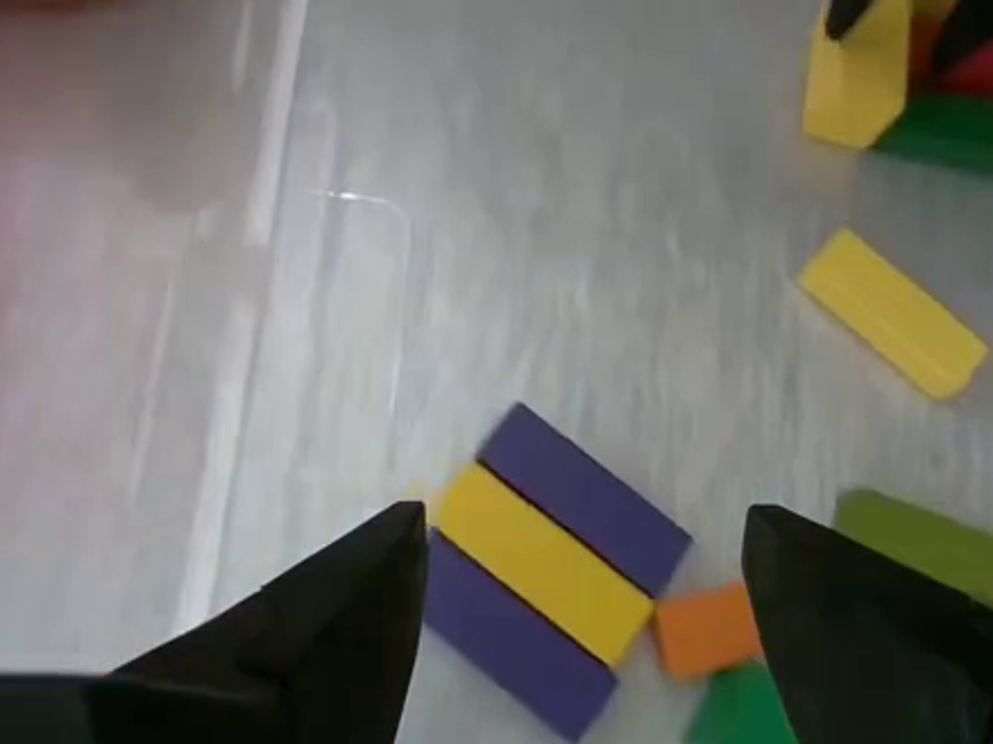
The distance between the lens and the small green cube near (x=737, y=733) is 21 centimetres.
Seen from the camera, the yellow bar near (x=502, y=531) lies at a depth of 24 centimetres.
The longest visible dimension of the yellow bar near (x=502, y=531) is 7 centimetres.
